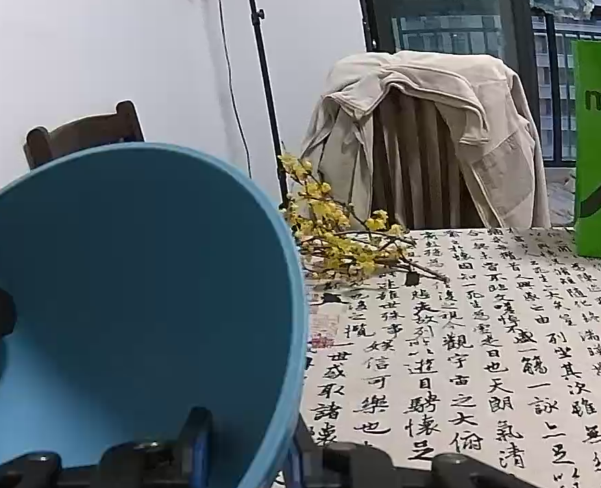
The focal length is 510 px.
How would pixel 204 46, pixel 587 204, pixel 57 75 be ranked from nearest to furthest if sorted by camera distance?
pixel 587 204
pixel 57 75
pixel 204 46

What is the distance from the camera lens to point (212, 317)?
0.16 meters

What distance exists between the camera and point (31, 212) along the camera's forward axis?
16.0 centimetres

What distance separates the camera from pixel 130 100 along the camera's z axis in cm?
126.3

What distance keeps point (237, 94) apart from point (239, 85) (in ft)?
0.12

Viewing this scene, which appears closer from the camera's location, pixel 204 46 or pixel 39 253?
pixel 39 253

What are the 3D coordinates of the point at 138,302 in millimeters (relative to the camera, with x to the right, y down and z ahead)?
(-56, 20, 170)

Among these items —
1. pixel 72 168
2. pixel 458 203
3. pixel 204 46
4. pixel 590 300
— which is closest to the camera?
pixel 72 168

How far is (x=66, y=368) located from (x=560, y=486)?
30.9 centimetres

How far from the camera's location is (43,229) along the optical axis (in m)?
0.16

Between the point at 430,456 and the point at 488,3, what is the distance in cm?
206.2

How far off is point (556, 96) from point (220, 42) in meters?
2.64

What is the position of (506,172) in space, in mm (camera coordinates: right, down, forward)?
(529, -193, 1232)

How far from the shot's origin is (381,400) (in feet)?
1.31

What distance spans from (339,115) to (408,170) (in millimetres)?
237

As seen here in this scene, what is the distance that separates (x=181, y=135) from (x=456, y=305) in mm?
1332

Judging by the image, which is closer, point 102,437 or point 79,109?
point 102,437

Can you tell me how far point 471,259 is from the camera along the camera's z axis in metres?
0.64

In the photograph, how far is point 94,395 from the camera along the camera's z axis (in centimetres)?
17.2

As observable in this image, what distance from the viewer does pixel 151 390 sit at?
0.17 metres

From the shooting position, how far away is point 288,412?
91mm

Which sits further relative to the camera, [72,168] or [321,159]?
[321,159]

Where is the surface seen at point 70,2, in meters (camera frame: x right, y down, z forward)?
(-0.538, -0.609, 1.056)
